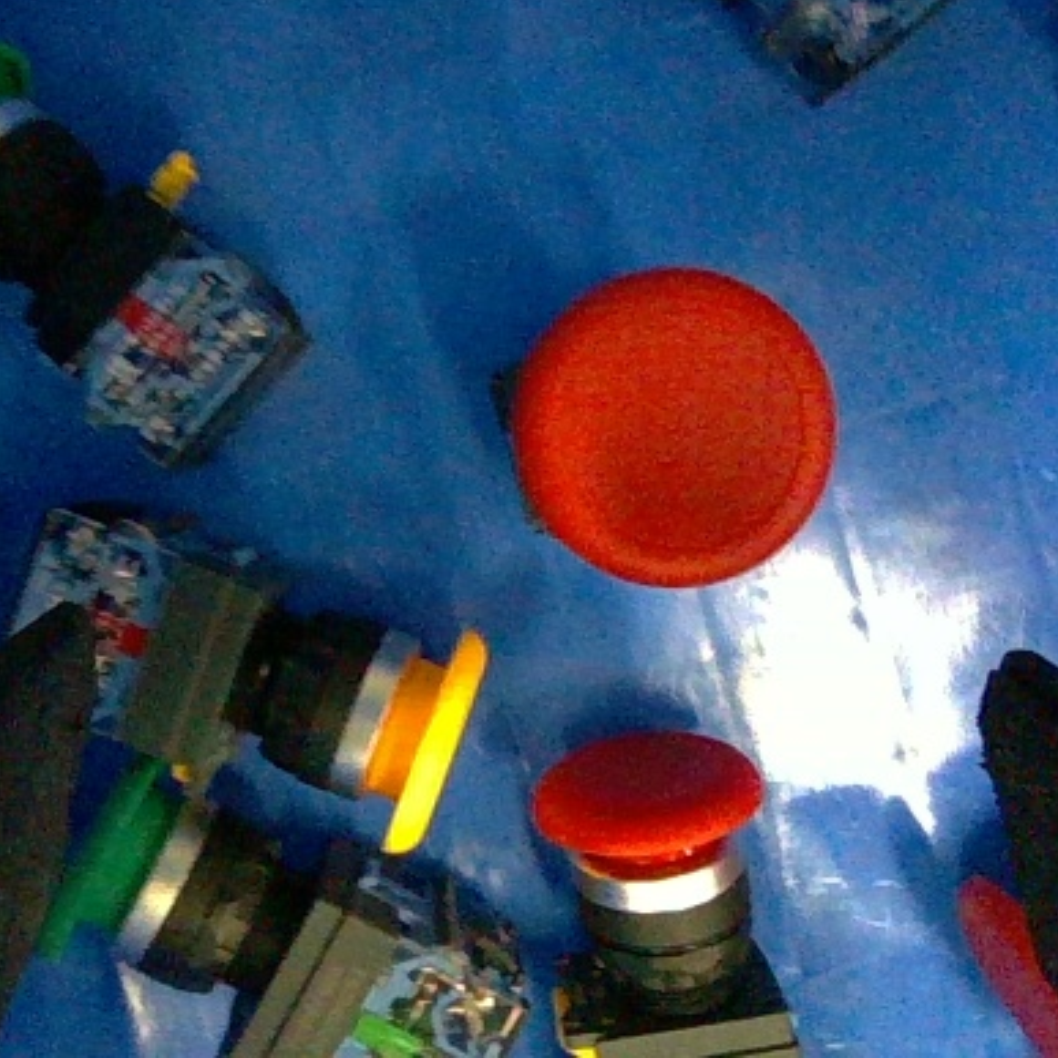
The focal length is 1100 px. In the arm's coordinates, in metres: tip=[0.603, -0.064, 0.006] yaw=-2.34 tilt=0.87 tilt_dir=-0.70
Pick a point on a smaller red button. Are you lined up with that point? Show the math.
Smaller red button: at (649, 796)
Spot straight below the gripper: (517, 720)
Gap right in the picture ~ 0.020 m
Gap up in the picture ~ -0.013 m
Picture right, in the arm's axes = (cos(yaw), sin(yaw)) = (cos(-2.34), sin(-2.34)) = (-0.696, -0.718)
Picture up, in the arm's axes = (-sin(yaw), cos(yaw)) = (0.718, -0.696)
Move = gap right * picture right + gap up * picture up = 0.020 * (-0.696, -0.718) + (-0.013) * (0.718, -0.696) = (-0.023, -0.005) m
Goal = tip + move = (0.603, -0.064) + (-0.023, -0.005) = (0.580, -0.069) m
Distance to move = sqrt((-0.023)**2 + (-0.005)**2) = 0.024 m
Lined up (within 0.02 m)? 0.024 >= 0.02, so no
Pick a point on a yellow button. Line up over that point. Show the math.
Yellow button: at (427, 739)
Spot straight below the gripper: (517, 720)
Gap right in the picture ~ -0.014 m
Gap up in the picture ~ -0.005 m
Picture right, in the arm's axes = (cos(yaw), sin(yaw)) = (cos(-2.34), sin(-2.34)) = (-0.696, -0.718)
Picture up, in the arm's axes = (-sin(yaw), cos(yaw)) = (0.718, -0.696)
Move = gap right * picture right + gap up * picture up = -0.014 * (-0.696, -0.718) + (-0.005) * (0.718, -0.696) = (0.006, 0.014) m
Goal = tip + move = (0.603, -0.064) + (0.006, 0.014) = (0.609, -0.050) m
Distance to move = sqrt(0.006**2 + 0.014**2) = 0.015 m
Lined up before moving (within 0.02 m)? 0.015 < 0.02, so yes
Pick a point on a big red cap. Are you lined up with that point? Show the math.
Big red cap: at (676, 427)
Spot straight below the gripper: (517, 720)
Gap right in the picture ~ 0.017 m
Gap up in the picture ~ 0.027 m
Picture right, in the arm's axes = (cos(yaw), sin(yaw)) = (cos(-2.34), sin(-2.34)) = (-0.696, -0.718)
Picture up, in the arm's axes = (-sin(yaw), cos(yaw)) = (0.718, -0.696)
Move = gap right * picture right + gap up * picture up = 0.017 * (-0.696, -0.718) + 0.027 * (0.718, -0.696) = (0.008, -0.031) m
Goal = tip + move = (0.603, -0.064) + (0.008, -0.031) = (0.611, -0.095) m
Distance to move = sqrt(0.008**2 + (-0.031)**2) = 0.032 m
Lined up (within 0.02 m)? 0.032 >= 0.02, so no
